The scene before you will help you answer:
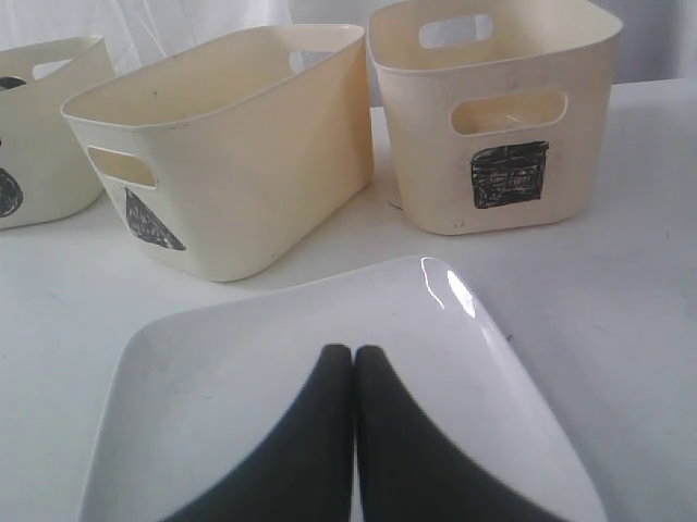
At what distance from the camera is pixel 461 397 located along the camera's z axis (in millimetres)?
319

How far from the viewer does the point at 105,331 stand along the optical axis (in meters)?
0.43

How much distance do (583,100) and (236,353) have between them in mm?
290

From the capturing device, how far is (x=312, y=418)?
0.277ft

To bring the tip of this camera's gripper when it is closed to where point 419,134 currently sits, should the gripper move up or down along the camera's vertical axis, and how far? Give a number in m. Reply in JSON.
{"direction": "up", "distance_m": 0.110}

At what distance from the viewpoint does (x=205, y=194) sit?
0.39 metres

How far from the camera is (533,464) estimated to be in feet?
0.92

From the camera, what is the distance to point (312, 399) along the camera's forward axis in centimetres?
9.1

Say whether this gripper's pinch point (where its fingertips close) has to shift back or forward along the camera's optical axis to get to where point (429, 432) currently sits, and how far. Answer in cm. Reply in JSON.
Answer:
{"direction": "back", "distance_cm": 3.9}

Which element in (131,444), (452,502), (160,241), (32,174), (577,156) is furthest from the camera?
(32,174)

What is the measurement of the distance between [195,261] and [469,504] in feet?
1.33

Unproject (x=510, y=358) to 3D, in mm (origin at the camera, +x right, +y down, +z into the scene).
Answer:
(101, 72, 332)

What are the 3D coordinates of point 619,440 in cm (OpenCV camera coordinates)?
(14.2, 10.5, 28.3)

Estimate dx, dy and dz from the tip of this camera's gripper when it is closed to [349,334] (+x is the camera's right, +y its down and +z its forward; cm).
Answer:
(0.0, 3.2, 25.7)

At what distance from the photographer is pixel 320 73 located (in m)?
0.42

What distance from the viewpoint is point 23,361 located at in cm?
41.8

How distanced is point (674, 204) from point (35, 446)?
1.647 feet

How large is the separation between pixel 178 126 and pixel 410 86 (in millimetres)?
155

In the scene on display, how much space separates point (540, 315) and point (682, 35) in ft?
1.73

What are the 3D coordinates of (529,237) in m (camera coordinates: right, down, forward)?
(0.148, -0.003, 0.436)

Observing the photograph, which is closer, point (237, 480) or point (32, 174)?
point (237, 480)

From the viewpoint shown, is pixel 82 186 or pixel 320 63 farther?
pixel 82 186

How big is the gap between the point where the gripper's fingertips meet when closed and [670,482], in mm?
226

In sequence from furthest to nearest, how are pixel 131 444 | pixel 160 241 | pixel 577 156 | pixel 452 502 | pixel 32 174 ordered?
pixel 32 174 → pixel 160 241 → pixel 577 156 → pixel 131 444 → pixel 452 502

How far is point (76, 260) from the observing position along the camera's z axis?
53.5 centimetres

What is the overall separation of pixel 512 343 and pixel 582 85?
17.1cm

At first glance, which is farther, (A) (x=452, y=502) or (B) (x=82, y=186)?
(B) (x=82, y=186)
